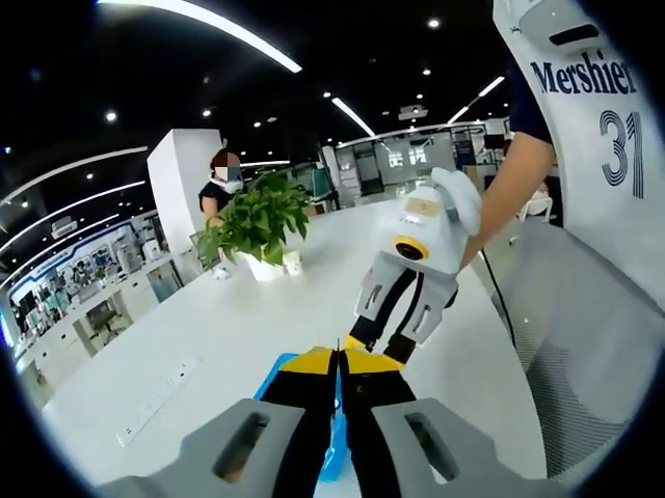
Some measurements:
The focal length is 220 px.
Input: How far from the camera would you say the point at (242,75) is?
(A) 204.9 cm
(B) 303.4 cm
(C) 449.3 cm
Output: A
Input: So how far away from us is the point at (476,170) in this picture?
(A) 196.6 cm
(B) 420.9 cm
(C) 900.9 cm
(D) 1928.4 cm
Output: B
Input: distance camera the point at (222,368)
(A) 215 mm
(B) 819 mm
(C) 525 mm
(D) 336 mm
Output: D
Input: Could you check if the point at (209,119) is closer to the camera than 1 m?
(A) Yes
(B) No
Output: B
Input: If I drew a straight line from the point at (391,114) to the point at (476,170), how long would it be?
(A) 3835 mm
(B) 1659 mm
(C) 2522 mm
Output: C
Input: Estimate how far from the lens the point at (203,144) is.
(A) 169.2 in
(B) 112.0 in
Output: B
